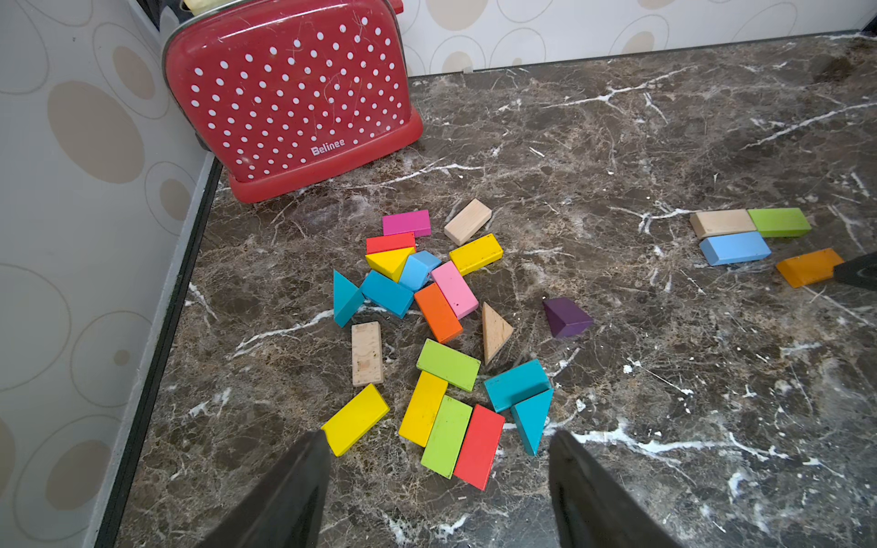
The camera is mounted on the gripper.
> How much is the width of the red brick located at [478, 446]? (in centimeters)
3.0
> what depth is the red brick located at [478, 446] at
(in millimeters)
279
